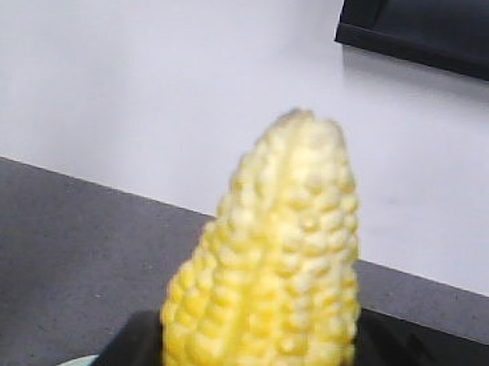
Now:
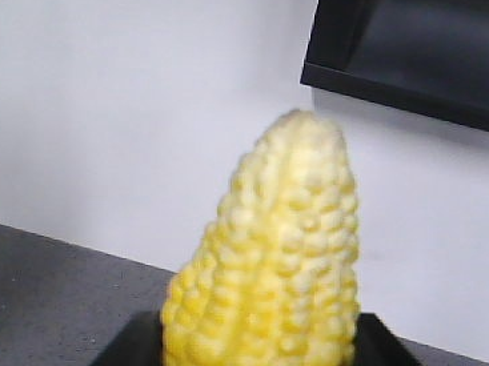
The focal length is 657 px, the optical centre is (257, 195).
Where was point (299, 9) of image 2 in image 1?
out of view
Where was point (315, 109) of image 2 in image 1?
[344, 68]
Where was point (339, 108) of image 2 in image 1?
[365, 67]
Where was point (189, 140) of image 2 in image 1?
[234, 96]
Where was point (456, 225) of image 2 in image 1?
[465, 171]
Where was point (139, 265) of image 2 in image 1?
[185, 210]
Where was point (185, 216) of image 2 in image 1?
[228, 165]
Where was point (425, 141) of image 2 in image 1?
[439, 96]
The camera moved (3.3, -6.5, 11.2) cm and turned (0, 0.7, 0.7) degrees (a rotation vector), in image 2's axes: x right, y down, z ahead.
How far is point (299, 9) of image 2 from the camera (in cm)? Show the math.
In image 1: out of view, so can't triangulate
Estimated depth: about 62.7 cm
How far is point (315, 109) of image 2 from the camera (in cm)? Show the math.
In image 1: (344, 68)
Lens distortion: small
With the camera's turn undone = (344, 68) rotated by (0, -0.7, -0.7) degrees = (334, 67)
Parallax in y = 67 - 109 = -42 px
Pixels from centre = 67 - 195 = -128 px
Depth = (focal length * move down - pixels from centre * move ahead) / parallax = (657 * (-6.5) - (-128) * 11.2) / (-42) = (-4270.5 - (-1433.6)) / (-42) = -2836.9 / (-42) = 67.5 cm
